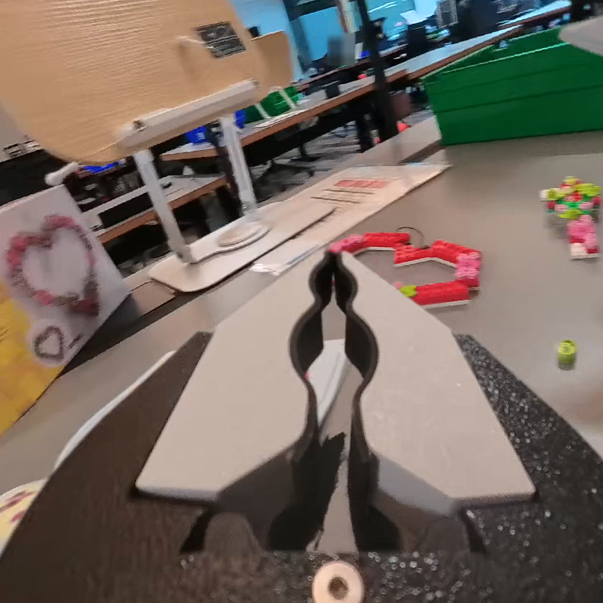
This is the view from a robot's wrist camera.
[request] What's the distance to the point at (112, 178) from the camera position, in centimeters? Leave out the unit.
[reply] 375.3
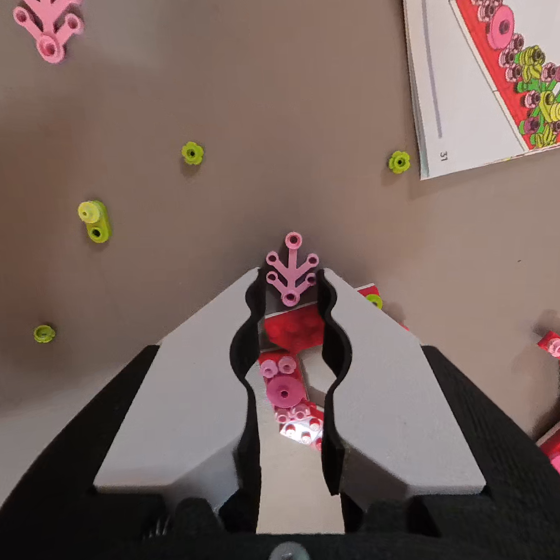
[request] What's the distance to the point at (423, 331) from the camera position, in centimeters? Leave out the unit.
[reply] 16.0
